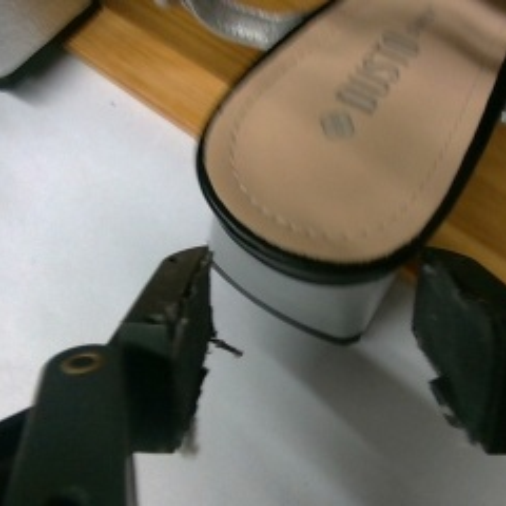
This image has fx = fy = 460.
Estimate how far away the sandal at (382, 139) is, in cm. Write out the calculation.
Actual span ≈ 5.3 cm
Edges: (255, 64), (462, 186)
Apparent span = √((462 - 255)² + (186 - 64)²) = 240 px
Depth = focal length · actual span / apparent span = 460 · 5.3 / 240 = 10.2 cm
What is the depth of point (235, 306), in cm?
14.3
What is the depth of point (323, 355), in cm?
13.7
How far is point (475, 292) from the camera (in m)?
0.079
